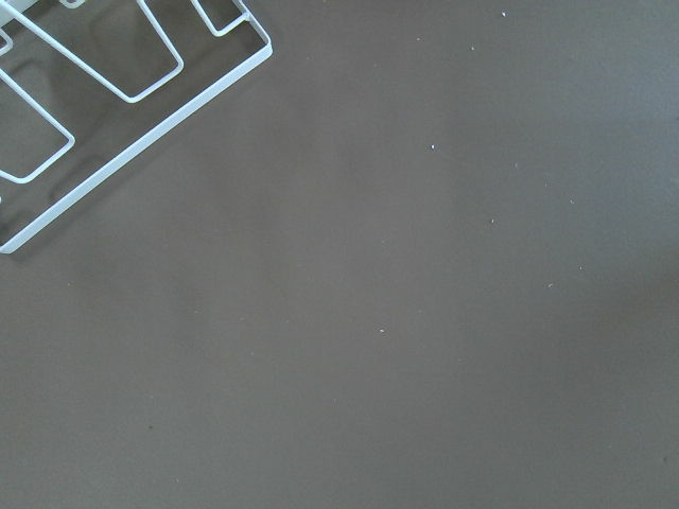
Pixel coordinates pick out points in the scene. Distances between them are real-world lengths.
how far away is the point at (609,274) from the point at (327,330)

Going straight from the point at (327,330) to the point at (609,274) covers 0.201 meters.

For this image, determine the depth of the point at (609,274).

The scene depth at the point at (609,274) is 0.344 meters.

Depth to the point at (329,136), please.

The point at (329,136) appears at a camera distance of 0.340 meters.

Report the depth value at the point at (590,101).

The scene depth at the point at (590,101) is 0.351 meters.

Depth of the point at (343,72) from the viewer?

The point at (343,72) is at a depth of 0.343 meters.

Compute the depth of the point at (634,268) in camera coordinates.

In camera coordinates, the point at (634,268) has a depth of 0.345 meters.

At what distance from the camera does the point at (327,330) appear?

The point at (327,330) is at a depth of 0.333 meters.

